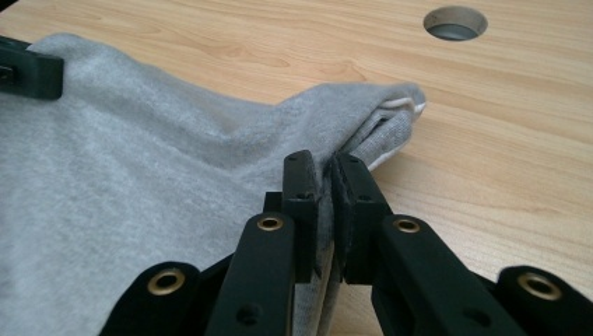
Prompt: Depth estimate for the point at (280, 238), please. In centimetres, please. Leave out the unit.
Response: 6.6

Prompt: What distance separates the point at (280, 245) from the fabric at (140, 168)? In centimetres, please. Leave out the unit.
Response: 14.7

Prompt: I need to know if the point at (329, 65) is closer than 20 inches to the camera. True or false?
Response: True.

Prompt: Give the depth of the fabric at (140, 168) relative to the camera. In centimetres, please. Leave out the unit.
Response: 18.0

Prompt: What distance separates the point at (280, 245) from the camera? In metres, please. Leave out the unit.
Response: 0.064

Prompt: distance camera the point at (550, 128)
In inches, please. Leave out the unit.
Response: 7.5

